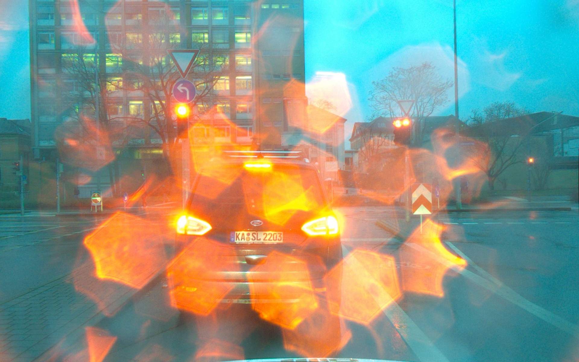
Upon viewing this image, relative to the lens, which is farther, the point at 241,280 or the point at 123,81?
the point at 123,81

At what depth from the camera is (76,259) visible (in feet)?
90.8

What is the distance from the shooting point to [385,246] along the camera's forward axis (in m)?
12.5

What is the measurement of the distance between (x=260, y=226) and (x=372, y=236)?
27.4 ft

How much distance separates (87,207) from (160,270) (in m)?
22.8

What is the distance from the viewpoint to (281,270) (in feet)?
15.2

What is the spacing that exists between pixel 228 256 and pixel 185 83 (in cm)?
870

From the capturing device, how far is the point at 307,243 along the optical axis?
4676mm

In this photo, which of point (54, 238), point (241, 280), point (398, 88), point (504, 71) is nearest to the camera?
point (241, 280)

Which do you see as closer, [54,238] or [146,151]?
[146,151]

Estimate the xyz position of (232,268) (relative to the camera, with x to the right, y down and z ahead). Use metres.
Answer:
(-0.58, 0.82, 4.62)

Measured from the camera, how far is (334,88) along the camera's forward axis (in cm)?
1573

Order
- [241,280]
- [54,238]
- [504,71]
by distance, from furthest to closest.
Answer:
[54,238] → [504,71] → [241,280]

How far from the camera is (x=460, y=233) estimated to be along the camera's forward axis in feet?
40.0

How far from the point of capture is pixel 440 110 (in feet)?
40.4

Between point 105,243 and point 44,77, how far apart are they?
5900 centimetres

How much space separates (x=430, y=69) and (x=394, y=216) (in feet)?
17.0

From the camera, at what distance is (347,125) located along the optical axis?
51.8 ft

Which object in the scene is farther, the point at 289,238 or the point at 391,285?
the point at 391,285

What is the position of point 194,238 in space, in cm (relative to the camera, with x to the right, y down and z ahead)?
(-95, 55, 463)

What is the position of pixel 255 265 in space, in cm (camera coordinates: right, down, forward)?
(-37, 80, 466)

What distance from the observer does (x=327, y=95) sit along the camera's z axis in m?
15.8

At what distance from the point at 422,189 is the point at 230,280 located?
873 cm
